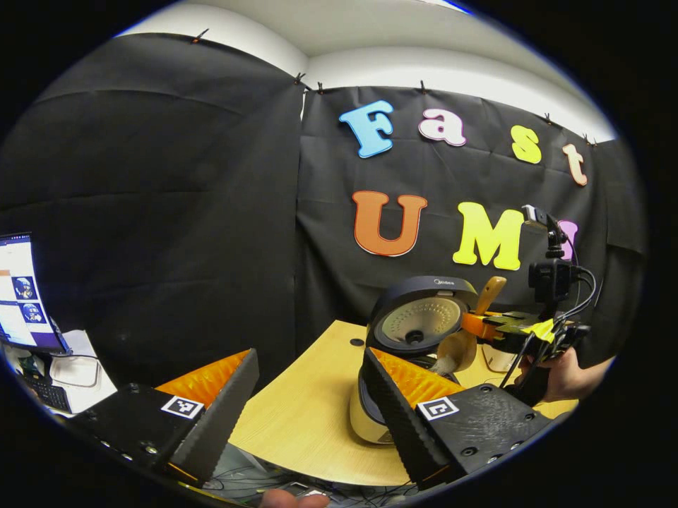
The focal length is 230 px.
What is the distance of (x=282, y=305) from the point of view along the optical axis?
99.6cm

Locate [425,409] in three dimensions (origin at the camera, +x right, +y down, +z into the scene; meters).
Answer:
(0.036, 0.069, 0.064)

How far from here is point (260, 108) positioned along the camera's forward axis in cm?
68.5

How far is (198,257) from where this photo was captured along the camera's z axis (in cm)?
64.0

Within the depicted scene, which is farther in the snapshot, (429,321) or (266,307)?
(266,307)

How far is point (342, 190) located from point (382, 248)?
333 mm

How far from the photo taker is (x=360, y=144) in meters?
0.915

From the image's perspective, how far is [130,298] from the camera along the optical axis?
0.442m

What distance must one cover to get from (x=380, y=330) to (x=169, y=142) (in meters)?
0.802

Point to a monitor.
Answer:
(13, 293)

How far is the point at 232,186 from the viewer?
2.288 feet

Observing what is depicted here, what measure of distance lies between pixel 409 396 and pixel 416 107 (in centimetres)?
116.6

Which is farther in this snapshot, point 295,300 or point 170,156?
point 295,300

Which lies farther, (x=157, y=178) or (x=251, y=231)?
(x=251, y=231)

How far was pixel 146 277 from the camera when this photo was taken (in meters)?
0.491

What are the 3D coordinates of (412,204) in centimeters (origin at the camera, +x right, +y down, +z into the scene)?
(31.2, -23.5, 89.1)

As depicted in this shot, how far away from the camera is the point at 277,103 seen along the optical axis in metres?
0.745

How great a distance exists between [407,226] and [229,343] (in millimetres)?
920
